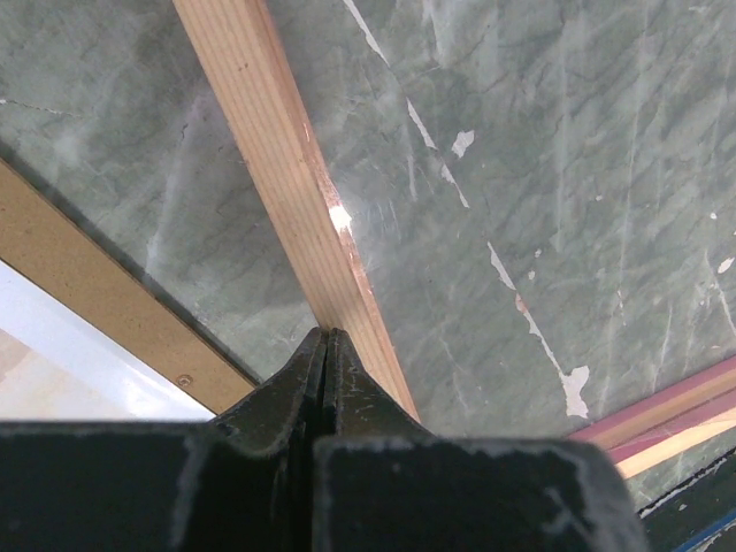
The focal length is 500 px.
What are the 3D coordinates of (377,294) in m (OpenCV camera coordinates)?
(0.003, 0.007, 0.172)

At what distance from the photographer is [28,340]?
139 millimetres

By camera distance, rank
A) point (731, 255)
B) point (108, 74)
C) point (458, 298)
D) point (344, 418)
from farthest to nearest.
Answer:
point (731, 255) > point (458, 298) > point (108, 74) > point (344, 418)

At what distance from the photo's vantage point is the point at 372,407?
87 millimetres

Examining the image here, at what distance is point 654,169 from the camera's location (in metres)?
0.18

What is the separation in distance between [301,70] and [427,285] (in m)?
0.08

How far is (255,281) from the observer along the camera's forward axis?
0.16 meters

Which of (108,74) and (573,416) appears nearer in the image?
(108,74)

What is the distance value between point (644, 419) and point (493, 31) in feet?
0.64

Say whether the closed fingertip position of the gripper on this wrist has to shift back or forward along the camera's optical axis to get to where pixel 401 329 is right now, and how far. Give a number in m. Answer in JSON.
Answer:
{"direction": "forward", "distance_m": 0.033}

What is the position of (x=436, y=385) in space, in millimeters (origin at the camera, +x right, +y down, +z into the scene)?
(27, 44, 199)

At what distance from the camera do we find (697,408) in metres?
0.24

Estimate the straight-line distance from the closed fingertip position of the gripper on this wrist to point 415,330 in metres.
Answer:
0.04

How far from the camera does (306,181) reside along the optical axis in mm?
127

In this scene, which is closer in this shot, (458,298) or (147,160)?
(147,160)

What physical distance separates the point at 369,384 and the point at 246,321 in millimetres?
75

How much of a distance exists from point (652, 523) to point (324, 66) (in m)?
0.32

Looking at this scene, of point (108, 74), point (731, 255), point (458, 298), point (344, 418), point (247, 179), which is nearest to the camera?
point (344, 418)

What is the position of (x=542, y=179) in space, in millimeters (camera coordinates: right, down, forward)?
(59, -33, 171)

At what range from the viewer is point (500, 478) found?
0.03m

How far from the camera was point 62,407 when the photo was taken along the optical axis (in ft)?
0.50

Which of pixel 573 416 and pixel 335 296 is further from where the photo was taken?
pixel 573 416

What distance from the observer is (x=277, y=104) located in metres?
0.12

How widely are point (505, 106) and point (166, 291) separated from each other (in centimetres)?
11.9

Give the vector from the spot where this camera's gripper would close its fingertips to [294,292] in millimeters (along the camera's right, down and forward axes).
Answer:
(-13, -13, 13)

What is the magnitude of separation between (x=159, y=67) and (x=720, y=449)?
1.094 feet

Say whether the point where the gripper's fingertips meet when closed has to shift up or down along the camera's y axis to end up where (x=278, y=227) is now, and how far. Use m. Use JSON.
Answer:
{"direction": "up", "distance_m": 0.031}
